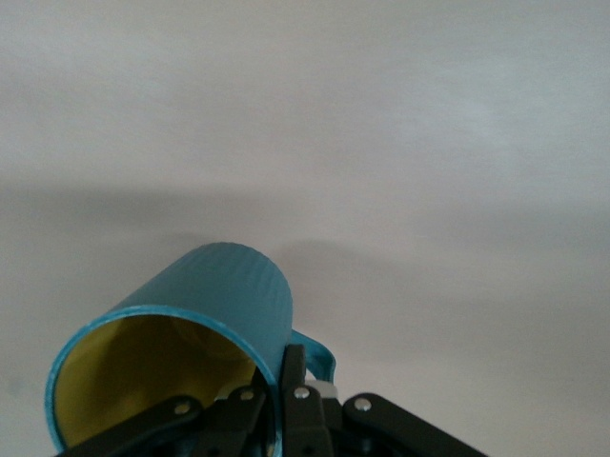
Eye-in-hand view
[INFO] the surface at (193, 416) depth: 10.7 cm
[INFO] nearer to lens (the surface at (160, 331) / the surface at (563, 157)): The surface at (160, 331)
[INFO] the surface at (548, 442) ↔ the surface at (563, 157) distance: 23.8 cm
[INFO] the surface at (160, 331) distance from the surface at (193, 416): 10.8 cm
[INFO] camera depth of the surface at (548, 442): 31.0 cm
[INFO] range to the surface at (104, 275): 29.6 cm
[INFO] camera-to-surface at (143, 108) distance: 26.9 cm
